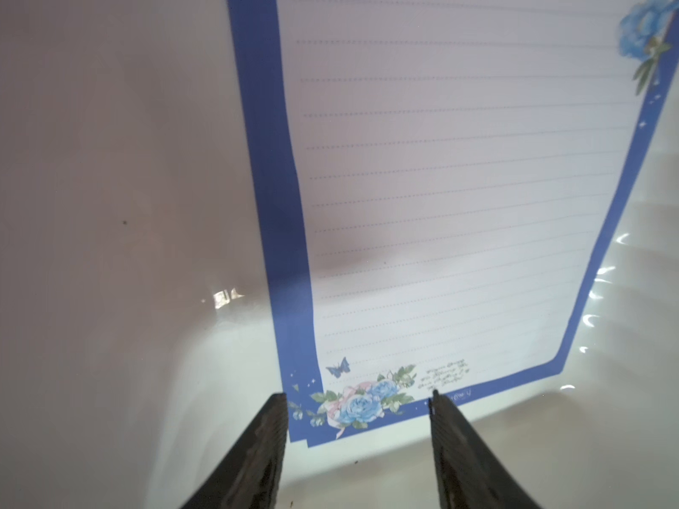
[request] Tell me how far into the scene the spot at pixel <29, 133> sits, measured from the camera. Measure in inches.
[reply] 3.2 in.
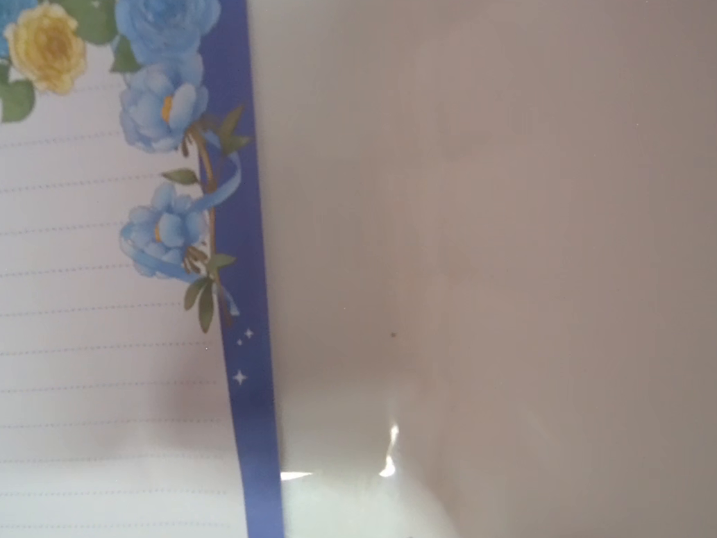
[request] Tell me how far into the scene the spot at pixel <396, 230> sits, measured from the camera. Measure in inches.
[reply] 4.4 in.
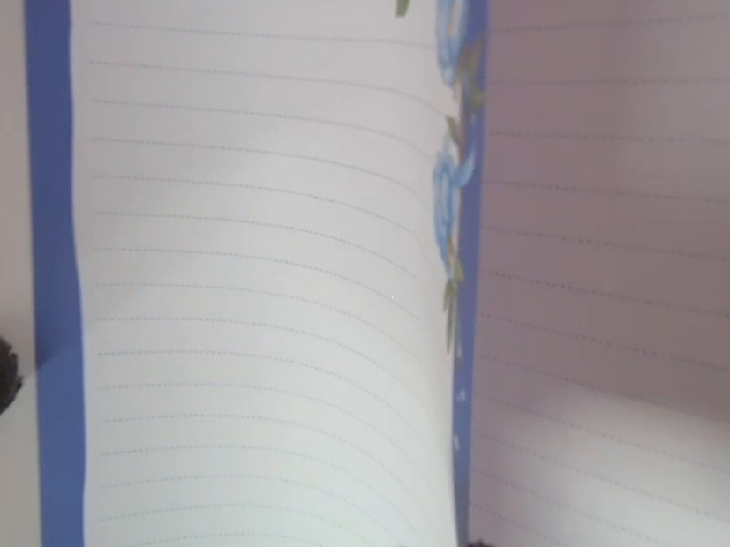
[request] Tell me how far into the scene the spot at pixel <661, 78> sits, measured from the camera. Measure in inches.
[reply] 3.8 in.
